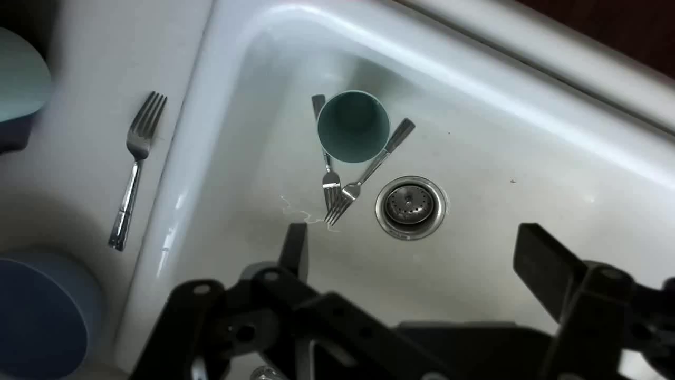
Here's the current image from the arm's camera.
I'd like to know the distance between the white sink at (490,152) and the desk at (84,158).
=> About 546 mm, straight-line.
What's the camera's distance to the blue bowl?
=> 505 mm.
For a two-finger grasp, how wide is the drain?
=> Roughly 117 mm.
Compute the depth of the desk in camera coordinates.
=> I'd say 444 mm.
